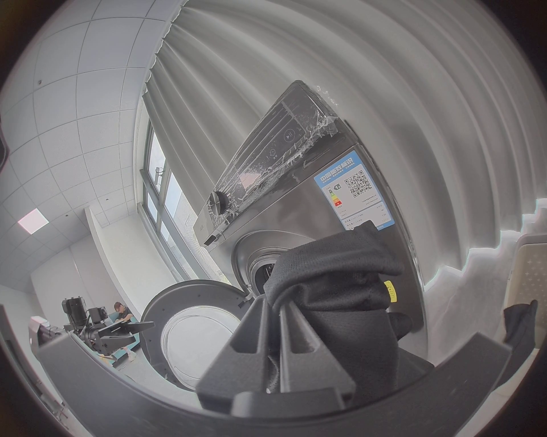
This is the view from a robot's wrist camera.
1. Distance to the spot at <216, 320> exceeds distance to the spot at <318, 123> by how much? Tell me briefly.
Around 23 cm, I think.
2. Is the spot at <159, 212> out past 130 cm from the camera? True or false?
True
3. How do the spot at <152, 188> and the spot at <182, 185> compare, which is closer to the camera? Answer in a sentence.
The spot at <182, 185> is nearer.
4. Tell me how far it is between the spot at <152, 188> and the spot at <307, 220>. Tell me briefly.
Around 320 cm, point to point.
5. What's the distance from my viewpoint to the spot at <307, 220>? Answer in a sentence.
The camera is 24 cm from the spot at <307, 220>.
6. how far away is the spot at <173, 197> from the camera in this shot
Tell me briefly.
Depth: 210 cm.
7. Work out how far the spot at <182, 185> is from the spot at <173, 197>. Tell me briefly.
~125 cm
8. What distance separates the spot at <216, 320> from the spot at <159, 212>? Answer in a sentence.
That's roughly 283 cm.
